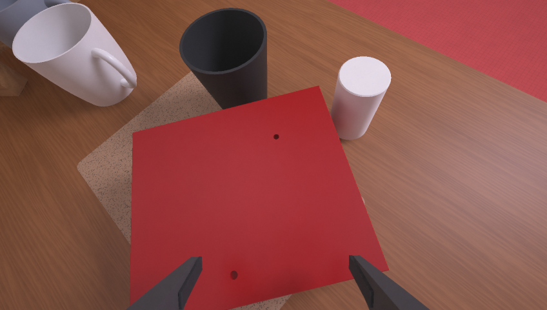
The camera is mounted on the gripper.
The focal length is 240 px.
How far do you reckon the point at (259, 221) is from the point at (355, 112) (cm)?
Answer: 13.6
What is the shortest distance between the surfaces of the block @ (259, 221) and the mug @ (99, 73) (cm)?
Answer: 10.8
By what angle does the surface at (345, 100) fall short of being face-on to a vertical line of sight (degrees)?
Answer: 90
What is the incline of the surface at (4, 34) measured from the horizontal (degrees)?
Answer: 90
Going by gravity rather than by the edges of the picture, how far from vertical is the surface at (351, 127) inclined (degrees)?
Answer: 0
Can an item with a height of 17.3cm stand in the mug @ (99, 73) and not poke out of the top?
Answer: no
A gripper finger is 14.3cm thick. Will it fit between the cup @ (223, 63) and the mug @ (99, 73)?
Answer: no
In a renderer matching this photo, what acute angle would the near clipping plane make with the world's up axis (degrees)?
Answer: 66
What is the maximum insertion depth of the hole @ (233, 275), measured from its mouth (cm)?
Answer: 0.3
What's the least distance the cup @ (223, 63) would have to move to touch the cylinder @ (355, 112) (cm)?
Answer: 7.1
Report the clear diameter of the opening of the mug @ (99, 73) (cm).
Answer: 9.0
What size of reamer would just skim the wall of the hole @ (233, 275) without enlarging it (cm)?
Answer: 0.6
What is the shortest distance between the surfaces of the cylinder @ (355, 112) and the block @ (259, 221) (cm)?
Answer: 1.7
